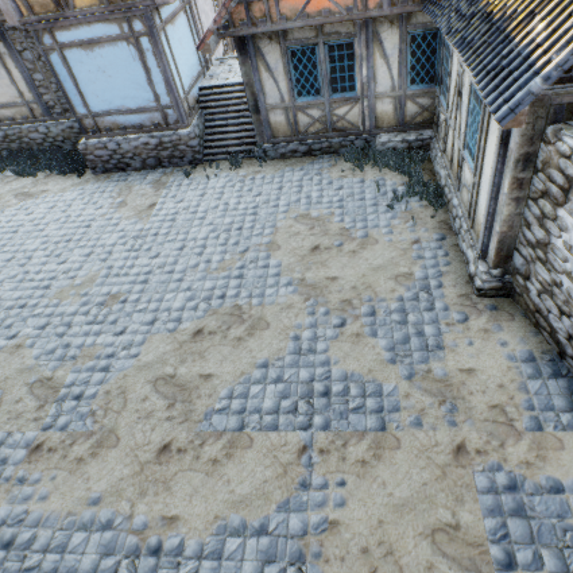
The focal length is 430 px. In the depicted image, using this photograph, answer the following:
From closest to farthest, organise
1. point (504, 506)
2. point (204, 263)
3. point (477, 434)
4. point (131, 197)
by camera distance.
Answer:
1. point (504, 506)
2. point (477, 434)
3. point (204, 263)
4. point (131, 197)

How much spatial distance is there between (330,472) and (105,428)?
344cm

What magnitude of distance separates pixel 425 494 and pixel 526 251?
143 inches

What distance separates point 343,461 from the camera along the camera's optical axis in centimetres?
591

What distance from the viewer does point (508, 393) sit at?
20.1 ft

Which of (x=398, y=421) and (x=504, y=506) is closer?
(x=504, y=506)

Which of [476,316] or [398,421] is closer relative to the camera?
[398,421]

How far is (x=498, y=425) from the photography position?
19.2 feet

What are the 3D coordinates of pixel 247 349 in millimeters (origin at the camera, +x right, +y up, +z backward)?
(-636, -1005, -7358)

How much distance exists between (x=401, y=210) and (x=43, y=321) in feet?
24.7

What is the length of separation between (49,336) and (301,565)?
595 cm

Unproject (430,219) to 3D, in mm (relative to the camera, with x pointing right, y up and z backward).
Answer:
(3013, 1439, -8788)

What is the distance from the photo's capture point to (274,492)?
19.1 ft

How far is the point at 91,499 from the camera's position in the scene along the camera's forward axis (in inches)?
243

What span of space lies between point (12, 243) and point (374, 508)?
10.0 meters

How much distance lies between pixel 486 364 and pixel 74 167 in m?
12.1

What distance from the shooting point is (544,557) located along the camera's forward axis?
193 inches

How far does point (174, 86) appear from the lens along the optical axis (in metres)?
10.6

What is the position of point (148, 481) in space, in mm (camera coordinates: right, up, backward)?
(-1832, -2572, -6186)

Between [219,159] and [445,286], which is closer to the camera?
[445,286]

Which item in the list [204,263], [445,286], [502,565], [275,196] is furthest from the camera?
[275,196]

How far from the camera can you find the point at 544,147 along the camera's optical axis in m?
5.23

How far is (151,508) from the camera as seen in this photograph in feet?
19.5
